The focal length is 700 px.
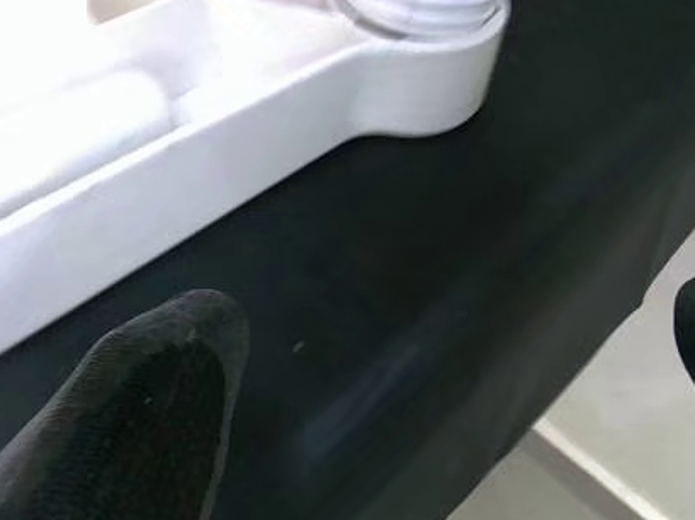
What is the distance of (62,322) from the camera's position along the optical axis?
181 mm

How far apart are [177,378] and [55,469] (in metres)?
0.017

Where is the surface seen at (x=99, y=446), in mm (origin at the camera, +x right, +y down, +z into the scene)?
(-23, 17, 68)

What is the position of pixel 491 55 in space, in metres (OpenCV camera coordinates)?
(0.048, -0.068, 0.223)

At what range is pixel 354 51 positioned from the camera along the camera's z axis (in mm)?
203

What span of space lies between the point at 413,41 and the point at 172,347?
0.487 feet

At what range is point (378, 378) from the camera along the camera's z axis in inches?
7.22

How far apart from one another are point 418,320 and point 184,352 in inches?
4.66

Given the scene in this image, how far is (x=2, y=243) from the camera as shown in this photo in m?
0.150

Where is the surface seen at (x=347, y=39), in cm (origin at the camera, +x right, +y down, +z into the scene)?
(0.0, -6.6, 20.3)

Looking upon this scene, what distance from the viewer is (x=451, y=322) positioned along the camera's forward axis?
19.7 centimetres

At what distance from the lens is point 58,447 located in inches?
2.66

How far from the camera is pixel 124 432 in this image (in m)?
0.070

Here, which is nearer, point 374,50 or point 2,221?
point 2,221

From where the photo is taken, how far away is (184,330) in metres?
0.087

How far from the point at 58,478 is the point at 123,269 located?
0.411 feet

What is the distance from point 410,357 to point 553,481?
2.534 feet

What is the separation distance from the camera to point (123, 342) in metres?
0.083
